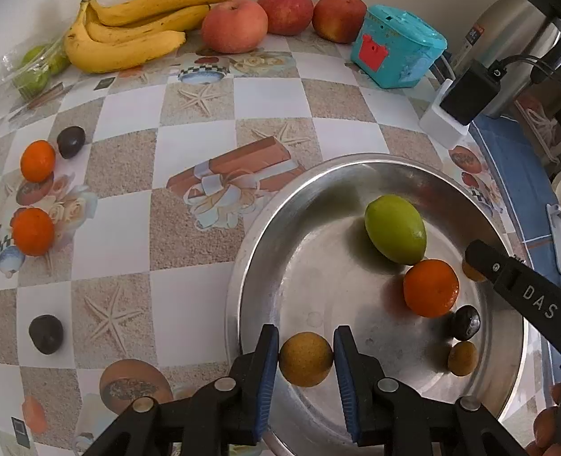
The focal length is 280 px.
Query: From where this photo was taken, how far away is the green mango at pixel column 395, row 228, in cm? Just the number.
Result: 16.6
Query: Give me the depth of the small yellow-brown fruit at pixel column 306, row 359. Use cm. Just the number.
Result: 11.1
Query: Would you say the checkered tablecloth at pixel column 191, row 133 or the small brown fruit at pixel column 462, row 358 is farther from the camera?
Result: checkered tablecloth
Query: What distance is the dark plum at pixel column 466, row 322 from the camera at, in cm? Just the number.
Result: 15.7
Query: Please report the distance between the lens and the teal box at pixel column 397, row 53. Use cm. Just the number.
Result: 22.9
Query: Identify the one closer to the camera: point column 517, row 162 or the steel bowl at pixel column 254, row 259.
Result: steel bowl at pixel column 254, row 259
